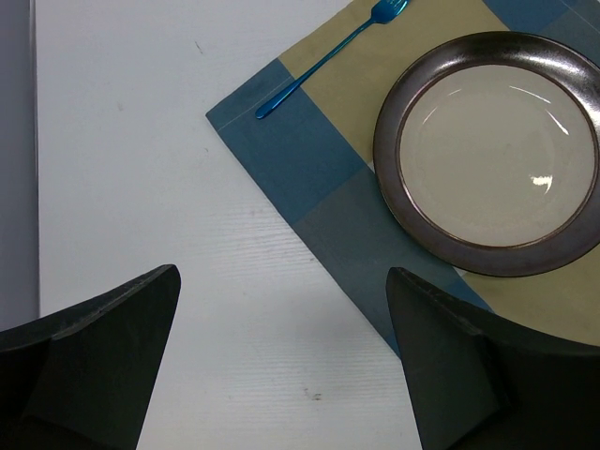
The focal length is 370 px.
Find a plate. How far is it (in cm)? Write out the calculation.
Location: (486, 158)
Endpoints: (486, 33), (486, 274)
Size in the image = 274 - 33 = 241 px
Actual size: about 22.0 cm
Depth = focal length * actual size / size in the image = 370 * 22.0 / 241 = 33.8 cm
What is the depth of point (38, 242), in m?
0.398
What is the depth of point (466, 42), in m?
0.335
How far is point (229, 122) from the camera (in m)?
0.378
